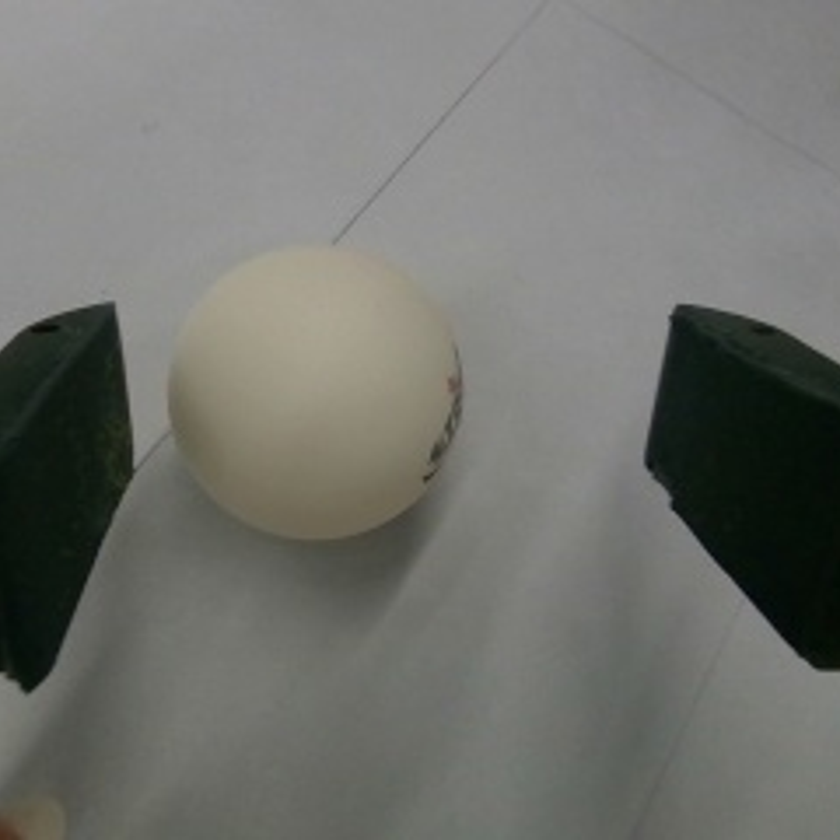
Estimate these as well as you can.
Side to side, the width of the ping-pong ball is about 4 centimeters.
The picture puts the ping-pong ball at a depth of 9 centimeters.
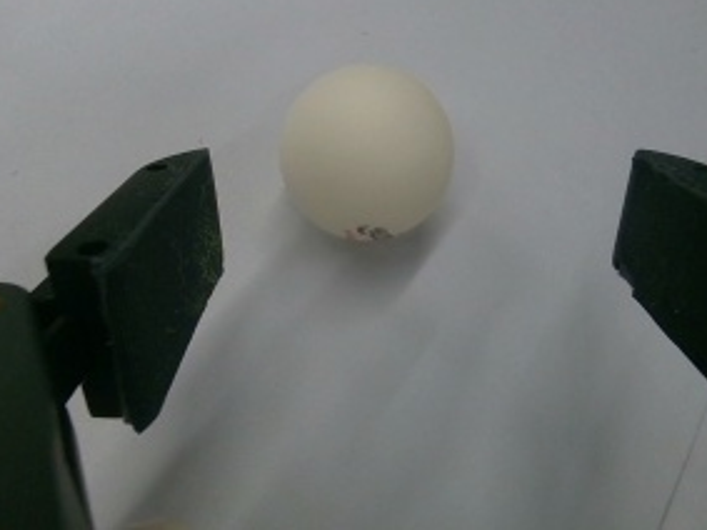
Side to side, the width of the ball is about 4 centimeters.
The picture puts the ball at a depth of 11 centimeters.
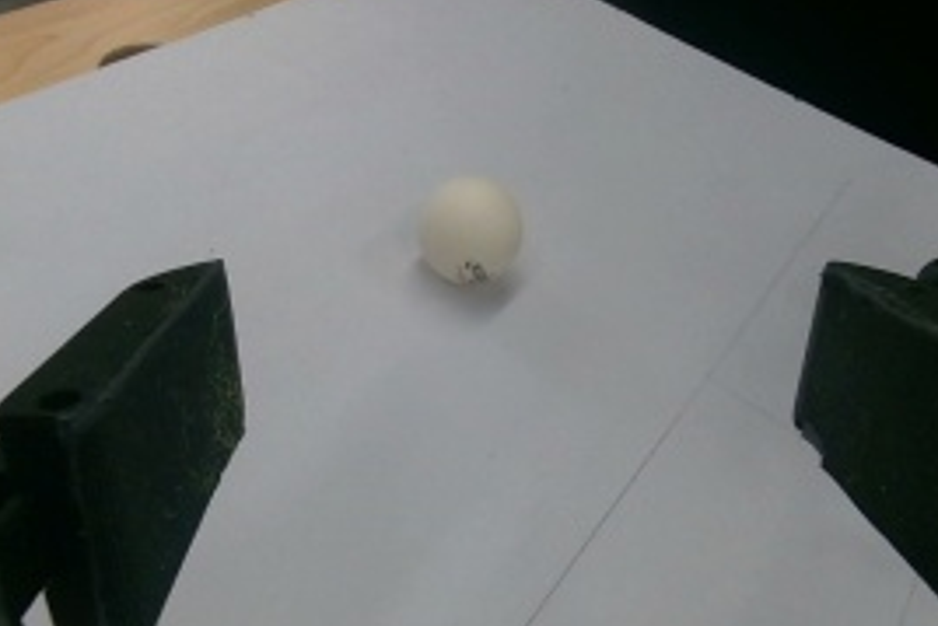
Side to side, the width of the white ball is about 4 centimeters.
The picture puts the white ball at a depth of 27 centimeters.
